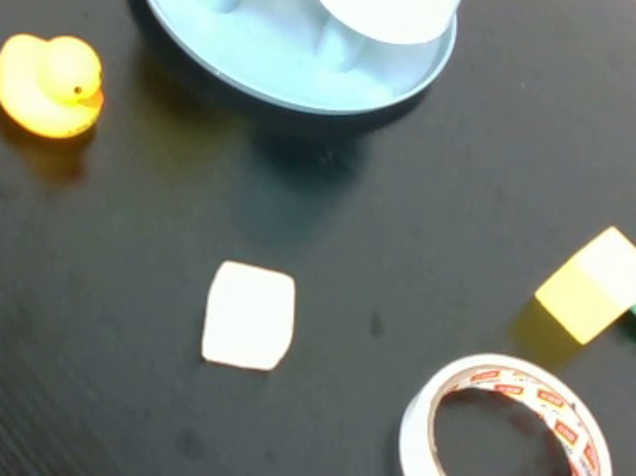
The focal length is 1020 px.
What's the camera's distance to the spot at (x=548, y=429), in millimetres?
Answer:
491 mm.
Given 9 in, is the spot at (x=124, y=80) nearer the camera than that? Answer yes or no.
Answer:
No
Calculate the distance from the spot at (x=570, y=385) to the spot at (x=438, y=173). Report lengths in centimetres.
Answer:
Roughly 13.6 cm in a straight line.
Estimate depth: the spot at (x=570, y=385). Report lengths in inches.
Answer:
Looks like 20.4 in.
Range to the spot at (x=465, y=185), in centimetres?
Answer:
Somewhere near 57.4 cm.
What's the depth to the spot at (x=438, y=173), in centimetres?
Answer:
It's roughly 57.3 cm from the lens.
